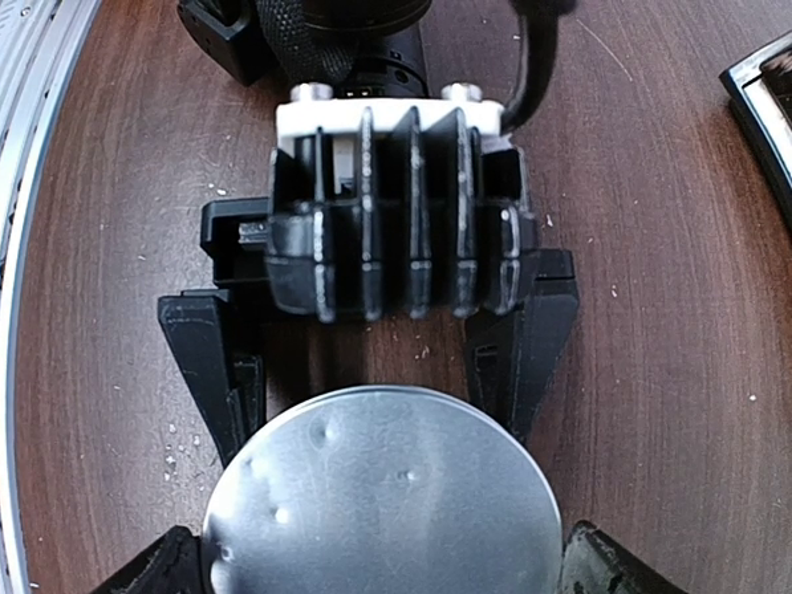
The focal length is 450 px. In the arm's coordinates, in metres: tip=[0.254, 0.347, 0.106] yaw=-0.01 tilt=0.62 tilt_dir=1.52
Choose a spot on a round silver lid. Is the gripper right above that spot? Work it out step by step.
Round silver lid: at (381, 511)
Spot straight below the gripper: (381, 556)
Offset right in the image ≈ 0.000 m
Offset up in the image ≈ 0.013 m
Image right, in the arm's axes = (cos(yaw), sin(yaw)) = (cos(-0.01), sin(-0.01)) = (1.000, -0.010)
Image up, in the arm's axes = (-sin(yaw), cos(yaw)) = (0.010, 1.000)
Move = offset right × image right + offset up × image up = 0.000 × (1.000, -0.010) + 0.013 × (0.010, 1.000) = (0.000, 0.013) m
Target = tip + move = (0.254, 0.347) + (0.000, 0.013) = (0.254, 0.360) m
Length of the move = √(0.000² + 0.013²) = 0.013 m
Lined up (within 0.02 m)? 0.013 < 0.02, so yes
